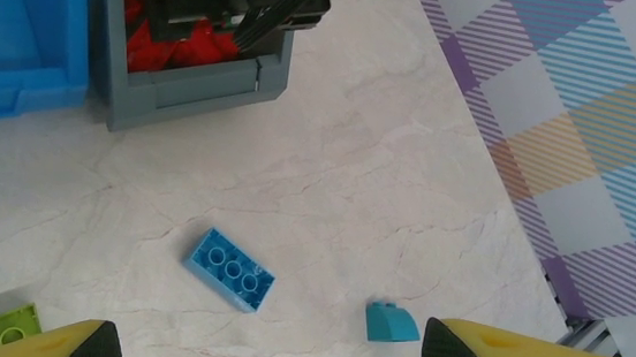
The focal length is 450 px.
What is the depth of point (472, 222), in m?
0.522
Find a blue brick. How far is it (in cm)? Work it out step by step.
Position in the image: (219, 263)
Edges: (198, 246), (263, 298)
Size in pixels = √((263 - 198)² + (298 - 246)²) = 83 px
Real size ≈ 6.3 cm
Distance from the camera = focal length · real size / size in pixels = 450 · 6.3 / 83 = 34.2 cm
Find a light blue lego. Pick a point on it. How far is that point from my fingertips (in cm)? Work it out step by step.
Where the fingertips would meet: at (271, 344), depth ≈ 9.3 cm
Light blue lego: at (391, 324), depth ≈ 38.0 cm
Ahead = object depth - fingertip depth = 38.0 - 9.3 = 28.7 cm
Right of the fingertips ≈ 10.3 cm
Down from the fingertips ≈ 9.2 cm
Straight-line distance = √(ahead² + right² + down²) = √(28.7² + 10.3² + 9.2²) = 31.8 cm
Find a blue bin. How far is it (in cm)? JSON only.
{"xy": [16, 55], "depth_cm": 33.1}
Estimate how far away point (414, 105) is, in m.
0.544
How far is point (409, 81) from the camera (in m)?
0.557
